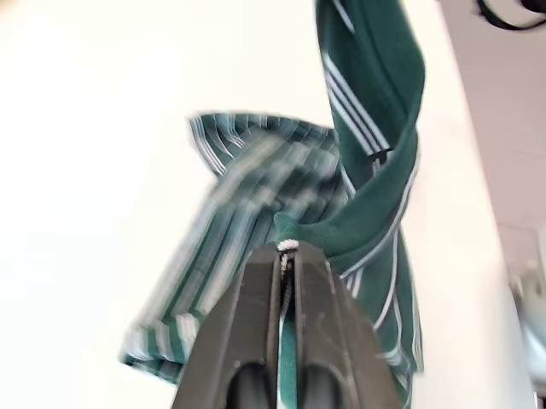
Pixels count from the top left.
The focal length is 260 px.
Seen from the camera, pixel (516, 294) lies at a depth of 231 mm.
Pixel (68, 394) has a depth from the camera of 185 mm.
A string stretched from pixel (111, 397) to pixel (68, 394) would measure 32 mm.
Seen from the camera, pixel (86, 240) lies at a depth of 240 mm.
